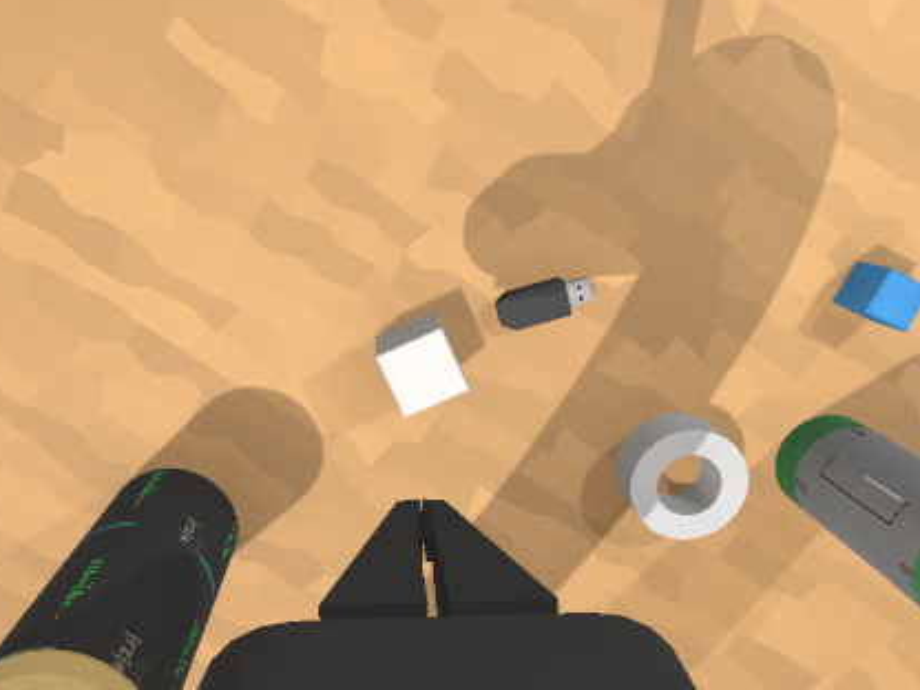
Seen from the wrist camera, the cube at x=883, y=295 is offset from the fingertips by 8.6 in to the right.
From the end effector fingertips to the plug it is 5.3 in.
The cube at x=419, y=363 lies ahead of the gripper tips, along the gripper axis, by 3.6 in.
